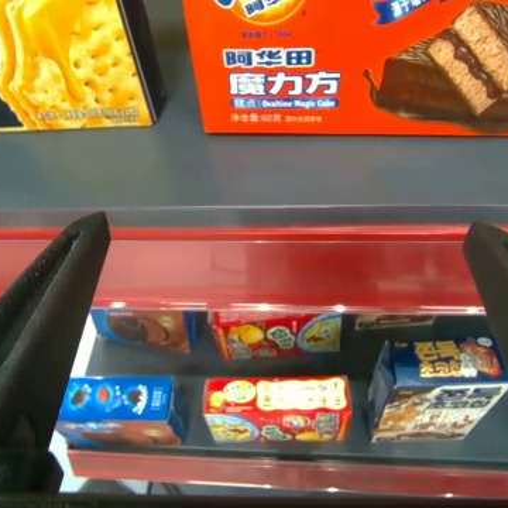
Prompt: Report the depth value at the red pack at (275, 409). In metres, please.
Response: Somewhere near 0.466 m.

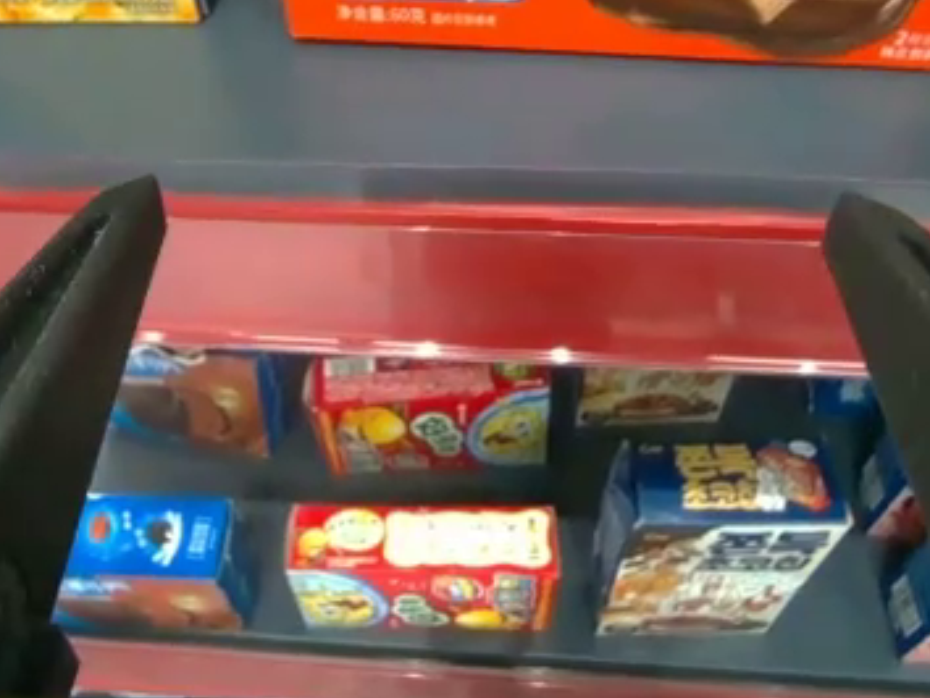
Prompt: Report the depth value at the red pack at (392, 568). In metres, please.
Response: Somewhere near 0.469 m.

